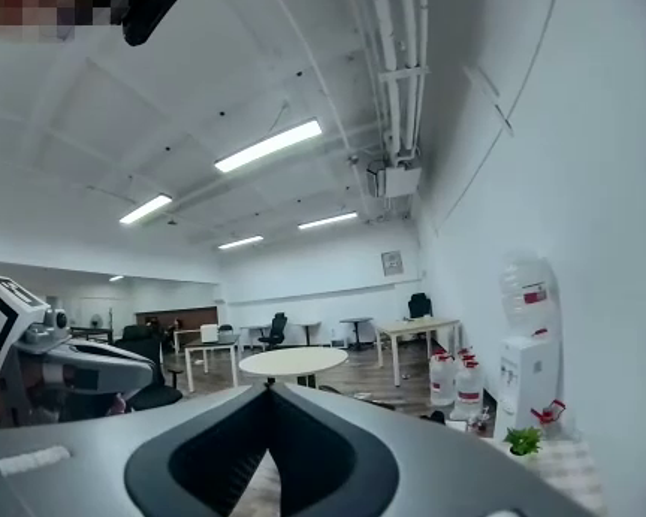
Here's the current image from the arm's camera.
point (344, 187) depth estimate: 435.6 centimetres
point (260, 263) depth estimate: 604.8 centimetres
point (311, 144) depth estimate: 309.4 centimetres
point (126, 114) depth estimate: 182.1 centimetres
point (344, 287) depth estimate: 552.0 centimetres
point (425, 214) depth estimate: 406.0 centimetres
